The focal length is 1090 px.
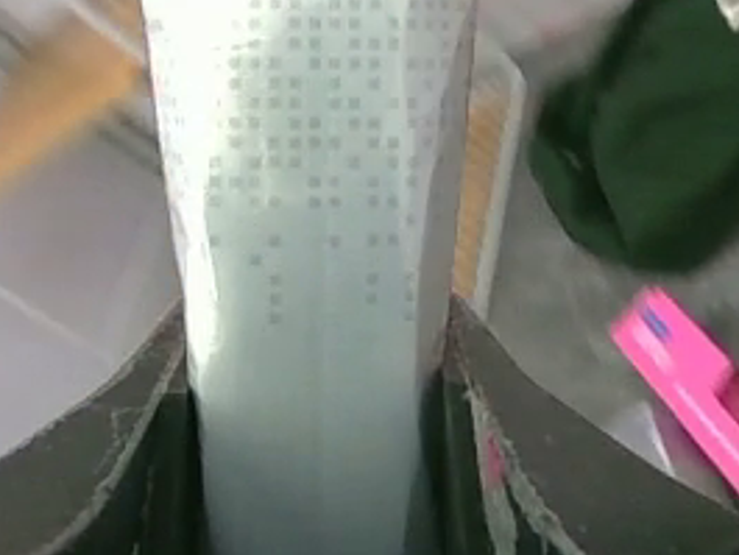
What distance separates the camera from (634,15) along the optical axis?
1.953 ft

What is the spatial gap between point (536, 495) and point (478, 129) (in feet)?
2.20

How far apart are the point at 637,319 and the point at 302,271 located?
0.42 m

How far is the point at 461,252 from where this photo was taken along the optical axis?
0.68 metres

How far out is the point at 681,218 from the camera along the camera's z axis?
52.1cm

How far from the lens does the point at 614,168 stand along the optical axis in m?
0.54

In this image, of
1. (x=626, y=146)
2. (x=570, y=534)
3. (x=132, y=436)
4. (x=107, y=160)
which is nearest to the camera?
(x=570, y=534)

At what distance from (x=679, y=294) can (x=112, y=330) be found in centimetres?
53.9

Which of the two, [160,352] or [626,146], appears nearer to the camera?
[160,352]

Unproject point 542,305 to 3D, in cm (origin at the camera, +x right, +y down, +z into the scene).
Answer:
(9.7, 1.5, 62.3)

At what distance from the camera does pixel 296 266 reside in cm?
10.9

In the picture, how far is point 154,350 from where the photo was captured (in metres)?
0.12

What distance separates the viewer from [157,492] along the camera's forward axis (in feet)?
0.29

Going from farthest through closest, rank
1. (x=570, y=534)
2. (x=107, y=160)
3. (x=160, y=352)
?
(x=107, y=160)
(x=160, y=352)
(x=570, y=534)

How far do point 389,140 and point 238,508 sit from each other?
40 millimetres

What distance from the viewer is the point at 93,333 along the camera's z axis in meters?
0.93

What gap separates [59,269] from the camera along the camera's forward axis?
3.010ft

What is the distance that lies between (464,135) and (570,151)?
503 millimetres

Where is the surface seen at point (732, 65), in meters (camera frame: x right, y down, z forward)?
(0.171, -0.101, 0.512)

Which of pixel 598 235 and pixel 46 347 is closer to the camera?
pixel 598 235

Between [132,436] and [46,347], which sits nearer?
[132,436]

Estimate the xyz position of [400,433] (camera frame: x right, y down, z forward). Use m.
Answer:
(0.003, 0.016, 0.113)

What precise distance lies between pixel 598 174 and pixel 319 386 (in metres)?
0.46
